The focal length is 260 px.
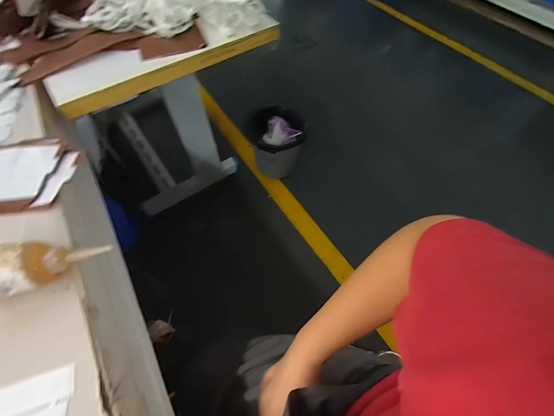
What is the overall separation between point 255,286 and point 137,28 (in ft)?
3.75

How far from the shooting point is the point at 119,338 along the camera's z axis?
1.147ft

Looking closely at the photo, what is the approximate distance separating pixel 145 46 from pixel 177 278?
1.01 m

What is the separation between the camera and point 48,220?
0.39m

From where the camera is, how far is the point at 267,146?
1207 millimetres

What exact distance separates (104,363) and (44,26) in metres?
0.73

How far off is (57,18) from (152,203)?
838 millimetres

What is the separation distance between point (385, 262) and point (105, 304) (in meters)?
0.38

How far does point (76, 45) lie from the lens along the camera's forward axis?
59.8 centimetres

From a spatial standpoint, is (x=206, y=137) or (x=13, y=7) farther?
(x=206, y=137)

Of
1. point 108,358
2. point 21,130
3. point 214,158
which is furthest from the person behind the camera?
point 214,158

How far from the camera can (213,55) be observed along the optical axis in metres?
0.63

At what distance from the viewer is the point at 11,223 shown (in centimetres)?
38.7

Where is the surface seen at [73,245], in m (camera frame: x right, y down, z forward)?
(-0.285, 0.053, 0.365)

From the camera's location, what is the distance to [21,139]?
1.548 ft

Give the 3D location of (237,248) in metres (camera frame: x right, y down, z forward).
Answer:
(-0.213, 0.221, 1.410)

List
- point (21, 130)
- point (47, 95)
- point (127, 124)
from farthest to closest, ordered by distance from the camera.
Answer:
point (127, 124) > point (47, 95) > point (21, 130)

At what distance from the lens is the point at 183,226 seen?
1347mm

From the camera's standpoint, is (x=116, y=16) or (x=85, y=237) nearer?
(x=85, y=237)

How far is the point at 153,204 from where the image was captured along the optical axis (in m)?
1.31

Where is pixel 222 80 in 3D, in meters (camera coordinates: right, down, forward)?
(-0.384, -0.894, 1.822)

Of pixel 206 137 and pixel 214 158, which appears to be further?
pixel 214 158

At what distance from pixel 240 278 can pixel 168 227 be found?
45.5 cm
